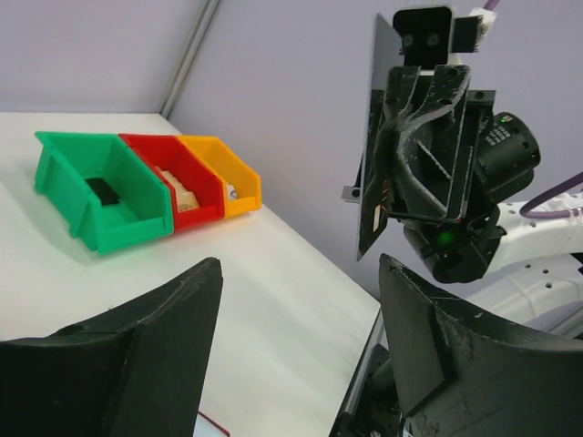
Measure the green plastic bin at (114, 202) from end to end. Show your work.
True size ≈ 17.1 cm
Opposite edges: (41, 193), (169, 193)
Size in pixels = 169 − 41 = 128 px
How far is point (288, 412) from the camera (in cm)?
44.7
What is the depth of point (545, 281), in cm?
44.1
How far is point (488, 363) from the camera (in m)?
0.061
